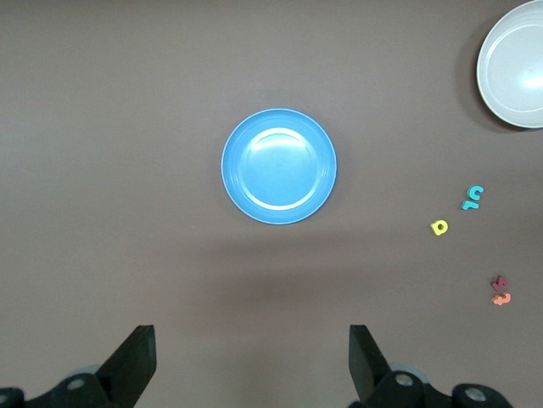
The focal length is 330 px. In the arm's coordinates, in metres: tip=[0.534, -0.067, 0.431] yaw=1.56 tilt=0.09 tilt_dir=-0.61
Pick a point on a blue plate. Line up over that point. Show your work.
Blue plate: at (280, 166)
Spot straight below the gripper: (281, 202)
Offset right in the picture ≈ 0.000 m
Offset up in the picture ≈ 0.065 m
Picture right, in the arm's axes = (cos(yaw), sin(yaw)) = (cos(1.56), sin(1.56)) = (0.011, 1.000)
Picture up, in the arm's axes = (-sin(yaw), cos(yaw)) = (-1.000, 0.011)
Move = offset right × picture right + offset up × picture up = 0.000 × (0.011, 1.000) + 0.065 × (-1.000, 0.011) = (-0.065, 0.001) m
Goal = tip + move = (0.534, -0.067) + (-0.065, 0.001) = (0.469, -0.066) m
Distance to move = √((-0.065)² + 0.001²) = 0.065 m
Lined up before moving (within 0.02 m)? 0.065 ≥ 0.02, so no
